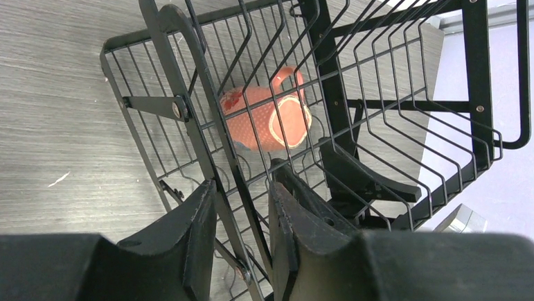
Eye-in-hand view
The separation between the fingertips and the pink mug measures 16 cm.
